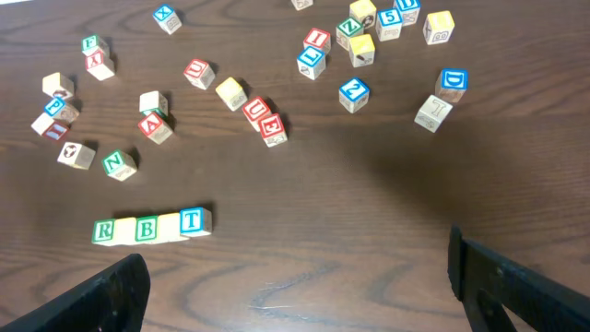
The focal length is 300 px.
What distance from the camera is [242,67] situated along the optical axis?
479mm

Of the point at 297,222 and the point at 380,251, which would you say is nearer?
the point at 380,251

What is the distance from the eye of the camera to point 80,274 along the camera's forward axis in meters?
0.401

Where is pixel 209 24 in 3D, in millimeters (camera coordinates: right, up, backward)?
(-145, 246, -523)

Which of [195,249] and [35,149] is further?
[35,149]

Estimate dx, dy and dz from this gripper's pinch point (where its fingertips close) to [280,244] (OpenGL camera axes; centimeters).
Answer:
(-1.4, -6.5, -27.9)

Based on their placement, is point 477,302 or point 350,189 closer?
point 477,302

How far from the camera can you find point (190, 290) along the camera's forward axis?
37.2 cm

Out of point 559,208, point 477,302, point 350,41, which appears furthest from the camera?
point 350,41

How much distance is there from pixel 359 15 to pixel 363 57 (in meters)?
0.070

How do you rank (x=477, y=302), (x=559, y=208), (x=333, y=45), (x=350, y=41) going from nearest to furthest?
(x=477, y=302), (x=559, y=208), (x=350, y=41), (x=333, y=45)

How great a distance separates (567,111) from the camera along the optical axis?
37.7 centimetres

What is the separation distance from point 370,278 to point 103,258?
352 mm

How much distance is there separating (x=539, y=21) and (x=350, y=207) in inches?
15.25

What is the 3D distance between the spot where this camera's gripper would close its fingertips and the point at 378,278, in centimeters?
28.5

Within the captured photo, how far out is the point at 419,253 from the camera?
0.346m

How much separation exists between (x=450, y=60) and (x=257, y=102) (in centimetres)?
28.3

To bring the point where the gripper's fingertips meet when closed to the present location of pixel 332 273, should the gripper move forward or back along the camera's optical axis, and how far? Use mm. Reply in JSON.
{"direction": "forward", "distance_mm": 259}

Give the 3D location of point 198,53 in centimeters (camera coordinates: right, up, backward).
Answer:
(-15.8, 18.7, -50.3)

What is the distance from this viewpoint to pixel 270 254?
37.2cm

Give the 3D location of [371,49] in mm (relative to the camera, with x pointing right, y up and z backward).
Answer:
(110, 161, -417)

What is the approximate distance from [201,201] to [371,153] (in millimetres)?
238

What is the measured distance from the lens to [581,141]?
0.361m

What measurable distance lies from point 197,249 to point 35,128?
33.3 cm

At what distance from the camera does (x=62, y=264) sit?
0.410m

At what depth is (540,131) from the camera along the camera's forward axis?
1.223 ft

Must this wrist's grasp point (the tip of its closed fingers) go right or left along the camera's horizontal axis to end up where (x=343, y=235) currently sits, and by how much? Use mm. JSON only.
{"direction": "right", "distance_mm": 63}
